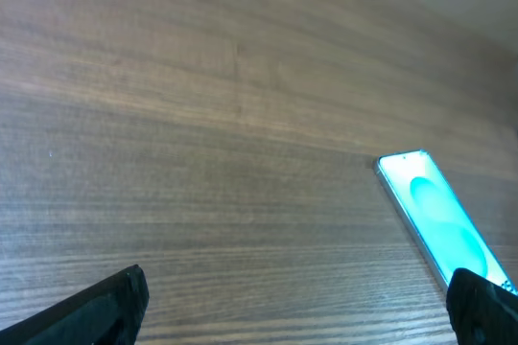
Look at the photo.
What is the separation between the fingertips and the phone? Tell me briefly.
Straight-line range from the fingertips to the phone: 7.6 inches.
